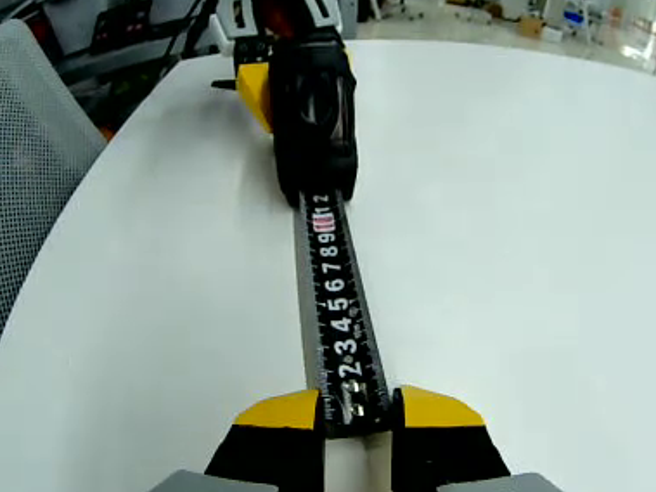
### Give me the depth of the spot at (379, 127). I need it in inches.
11.4

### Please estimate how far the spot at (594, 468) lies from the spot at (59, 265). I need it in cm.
29.3

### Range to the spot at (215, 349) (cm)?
15.3

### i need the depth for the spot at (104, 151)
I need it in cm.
29.2

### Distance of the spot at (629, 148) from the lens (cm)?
25.6

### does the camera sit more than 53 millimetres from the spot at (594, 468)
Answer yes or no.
yes

